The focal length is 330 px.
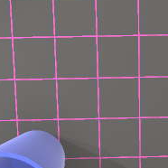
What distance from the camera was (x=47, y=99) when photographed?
0.995ft

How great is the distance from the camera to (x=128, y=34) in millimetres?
289

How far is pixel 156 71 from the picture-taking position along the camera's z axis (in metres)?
0.291

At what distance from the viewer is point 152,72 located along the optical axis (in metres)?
0.291
